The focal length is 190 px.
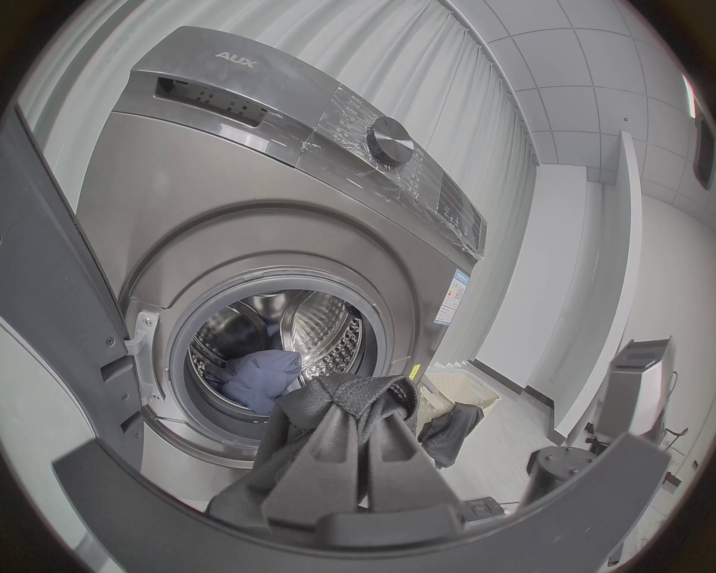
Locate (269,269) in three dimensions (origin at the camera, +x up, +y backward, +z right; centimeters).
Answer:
(1.6, -18.8, -9.0)

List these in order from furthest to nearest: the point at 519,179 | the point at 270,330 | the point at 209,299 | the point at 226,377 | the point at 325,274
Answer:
the point at 519,179
the point at 270,330
the point at 226,377
the point at 325,274
the point at 209,299

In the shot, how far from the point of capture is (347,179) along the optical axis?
0.617 feet

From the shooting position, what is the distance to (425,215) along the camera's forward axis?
0.25 meters

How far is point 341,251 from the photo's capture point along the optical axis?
0.23 m

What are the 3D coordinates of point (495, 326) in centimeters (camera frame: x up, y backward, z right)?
(-48.4, -197.0, 162.2)

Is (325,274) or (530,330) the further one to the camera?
(530,330)

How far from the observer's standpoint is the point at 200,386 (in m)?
0.23

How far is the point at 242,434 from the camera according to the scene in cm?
23.8

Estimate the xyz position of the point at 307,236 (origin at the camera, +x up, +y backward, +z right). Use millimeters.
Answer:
(53, -200, -54)

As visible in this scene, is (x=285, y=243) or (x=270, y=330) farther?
(x=270, y=330)

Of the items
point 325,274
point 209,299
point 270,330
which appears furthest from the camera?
point 270,330

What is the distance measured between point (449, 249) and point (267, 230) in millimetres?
274

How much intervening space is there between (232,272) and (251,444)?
11.47 inches

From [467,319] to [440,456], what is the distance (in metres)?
1.41

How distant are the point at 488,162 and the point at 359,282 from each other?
1602 mm

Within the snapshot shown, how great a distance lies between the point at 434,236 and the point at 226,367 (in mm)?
556

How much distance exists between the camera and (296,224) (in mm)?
190

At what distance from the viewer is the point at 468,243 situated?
312 millimetres

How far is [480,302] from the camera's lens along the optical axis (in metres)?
1.67

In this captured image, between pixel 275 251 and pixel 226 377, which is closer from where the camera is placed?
pixel 275 251

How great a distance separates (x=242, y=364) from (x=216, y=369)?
2.61 inches

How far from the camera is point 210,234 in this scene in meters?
0.15
